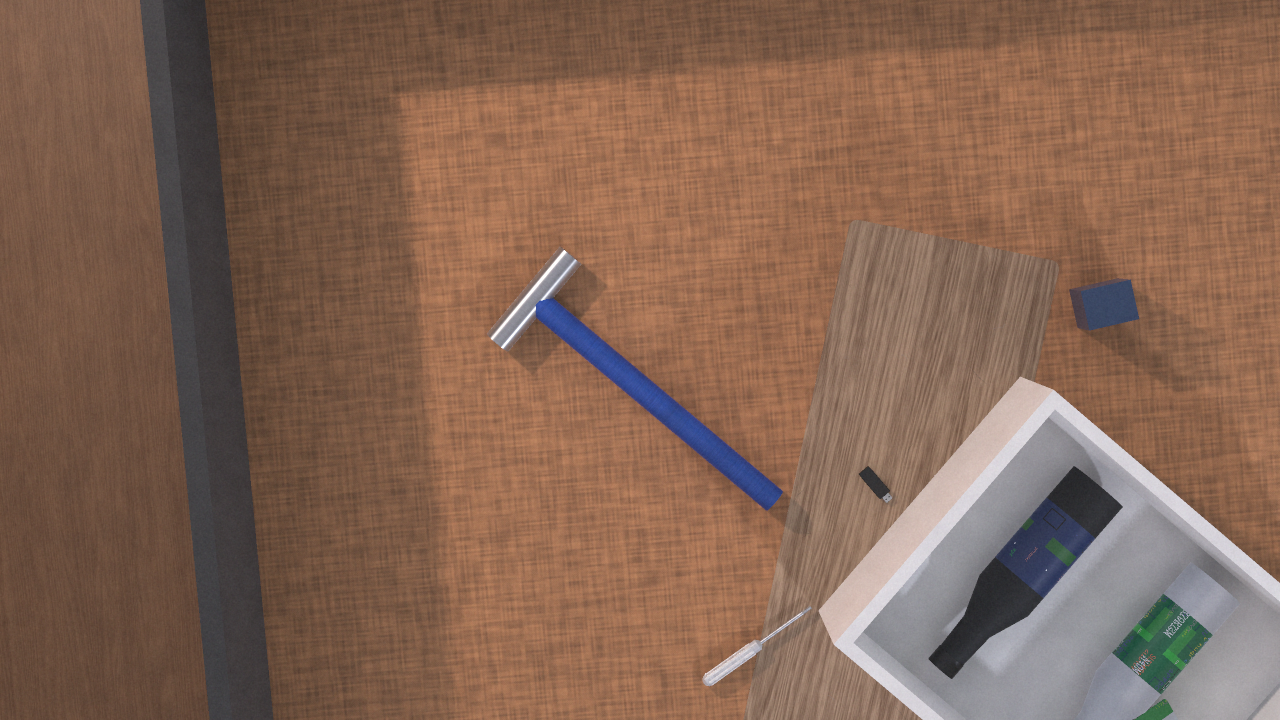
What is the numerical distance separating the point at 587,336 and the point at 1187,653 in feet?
2.112

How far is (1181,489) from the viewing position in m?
2.079

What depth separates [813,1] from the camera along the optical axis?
2.052m

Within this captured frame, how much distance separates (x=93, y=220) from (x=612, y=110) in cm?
112.3

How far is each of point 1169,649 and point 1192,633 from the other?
26 millimetres

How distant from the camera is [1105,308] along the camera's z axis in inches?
79.26

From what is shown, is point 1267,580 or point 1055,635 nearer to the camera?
point 1267,580

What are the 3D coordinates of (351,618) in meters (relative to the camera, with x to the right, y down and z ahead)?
(-0.281, 0.252, 2.089)

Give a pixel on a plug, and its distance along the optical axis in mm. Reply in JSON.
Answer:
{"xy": [875, 484], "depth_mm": 2074}

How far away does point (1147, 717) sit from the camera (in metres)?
2.050

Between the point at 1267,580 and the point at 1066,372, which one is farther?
the point at 1066,372

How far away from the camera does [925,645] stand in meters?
2.086

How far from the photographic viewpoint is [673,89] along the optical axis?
2057mm

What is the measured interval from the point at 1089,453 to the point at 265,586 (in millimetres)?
811

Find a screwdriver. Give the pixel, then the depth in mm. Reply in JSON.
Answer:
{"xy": [743, 654], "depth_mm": 2078}

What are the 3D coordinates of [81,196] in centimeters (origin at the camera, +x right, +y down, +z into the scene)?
(-76.1, -22.3, 291.8)

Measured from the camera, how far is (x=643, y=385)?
2050 mm

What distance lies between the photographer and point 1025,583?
79.59 inches

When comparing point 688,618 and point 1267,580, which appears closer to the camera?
point 1267,580
